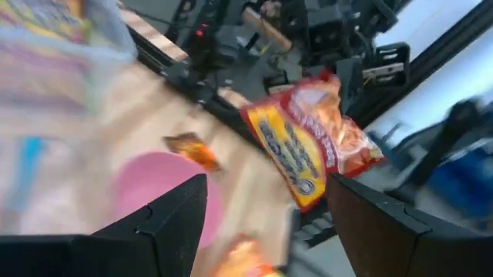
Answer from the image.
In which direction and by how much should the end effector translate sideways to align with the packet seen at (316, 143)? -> 2.1 in to the right
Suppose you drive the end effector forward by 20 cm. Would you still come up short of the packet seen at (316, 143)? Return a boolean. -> false
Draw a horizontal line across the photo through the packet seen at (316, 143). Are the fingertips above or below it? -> below
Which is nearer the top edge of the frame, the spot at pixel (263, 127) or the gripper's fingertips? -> the spot at pixel (263, 127)
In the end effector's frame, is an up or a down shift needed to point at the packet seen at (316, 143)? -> down
